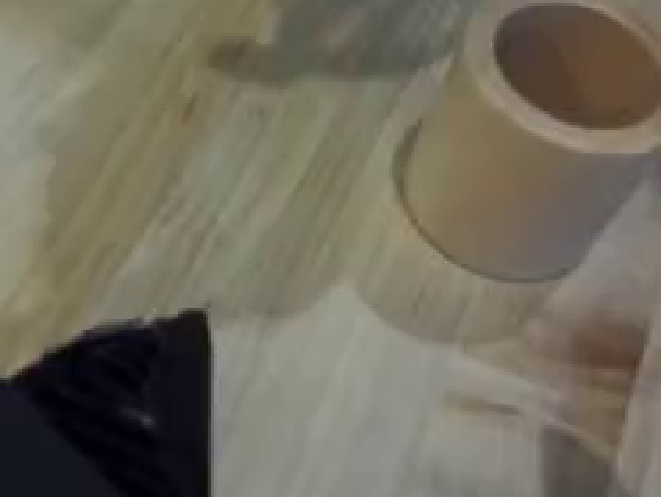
**From where this photo was taken, how far away is the brown cylindrical cup seen at (540, 137) (centimeters)? No need to be exact.**
24

**The brown cylindrical cup seen at (540, 137) less wide than 3cm? (Y/N)**
N.

**Can you estimate how long the brown cylindrical cup seen at (540, 137) is (centimeters)? No need to be exact.**
8

